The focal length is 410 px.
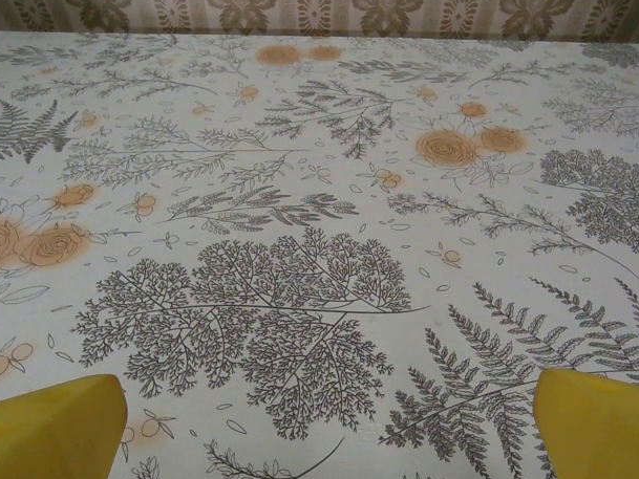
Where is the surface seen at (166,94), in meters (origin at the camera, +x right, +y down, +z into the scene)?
(-0.119, -0.113, 0.318)

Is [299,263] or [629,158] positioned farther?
[629,158]

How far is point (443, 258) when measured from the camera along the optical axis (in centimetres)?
21.2

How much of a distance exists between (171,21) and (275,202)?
29.0 cm

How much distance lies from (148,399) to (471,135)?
0.25m

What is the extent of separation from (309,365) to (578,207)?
0.602 ft

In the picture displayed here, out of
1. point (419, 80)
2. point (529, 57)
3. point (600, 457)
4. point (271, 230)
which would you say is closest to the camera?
point (600, 457)

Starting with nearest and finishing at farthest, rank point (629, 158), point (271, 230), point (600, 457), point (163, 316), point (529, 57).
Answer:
point (600, 457)
point (163, 316)
point (271, 230)
point (629, 158)
point (529, 57)

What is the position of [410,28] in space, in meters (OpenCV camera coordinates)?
(0.091, -0.210, 0.404)

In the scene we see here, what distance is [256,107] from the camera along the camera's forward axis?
0.30m

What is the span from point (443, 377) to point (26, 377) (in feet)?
0.57

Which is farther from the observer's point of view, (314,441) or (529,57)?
(529,57)

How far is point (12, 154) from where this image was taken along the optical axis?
0.27 metres

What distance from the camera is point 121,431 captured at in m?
0.09

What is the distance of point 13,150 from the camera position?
273 mm

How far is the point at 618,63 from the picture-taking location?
1.155ft

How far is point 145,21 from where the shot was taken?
0.41 metres

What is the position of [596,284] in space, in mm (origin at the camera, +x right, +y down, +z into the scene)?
(139, 23, 201)

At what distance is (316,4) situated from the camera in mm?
392

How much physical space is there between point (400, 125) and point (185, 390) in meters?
0.22

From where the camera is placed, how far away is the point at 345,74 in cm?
33.7

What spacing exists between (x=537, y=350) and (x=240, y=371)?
0.13m
